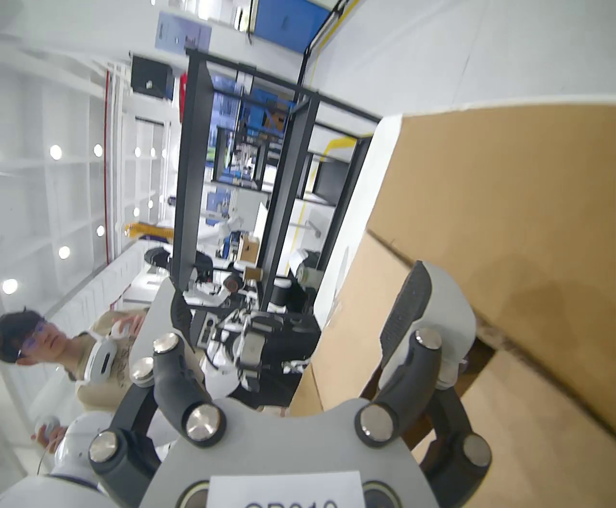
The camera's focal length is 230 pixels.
What depth would a depth sensor at the camera report for the spot at pixel <545, 423>? Reply in plain English.

The range from the camera to the spot at pixel <545, 423> is 9.7 cm.

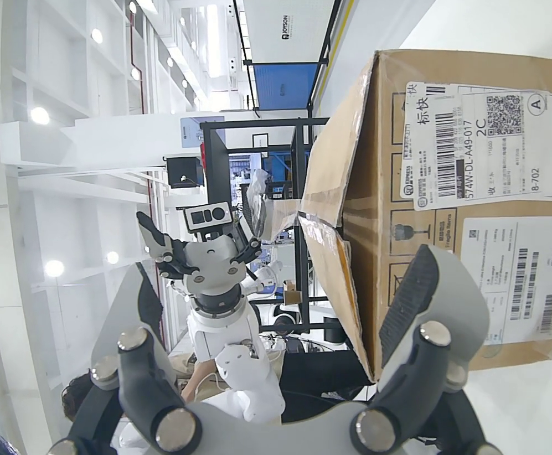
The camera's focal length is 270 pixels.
What depth would a depth sensor at the camera report for the spot at pixel <51, 370>? Reply in plain English.

The range from the camera to the spot at pixel <51, 370> is 373.4 cm.

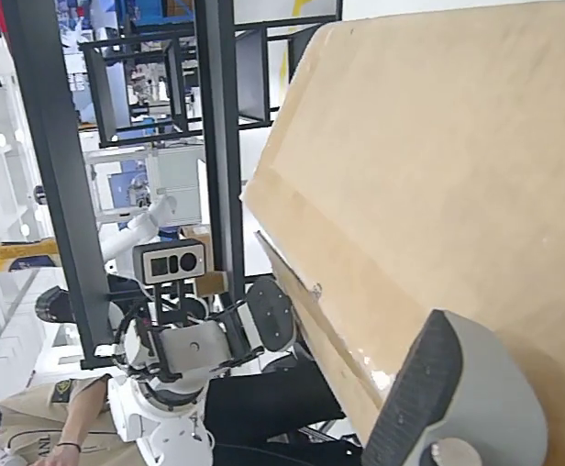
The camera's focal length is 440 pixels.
What depth would a depth sensor at the camera report for the spot at pixel <472, 382>? Reply in plain English.

The range from the camera to the spot at pixel <472, 382> is 8.3 cm.

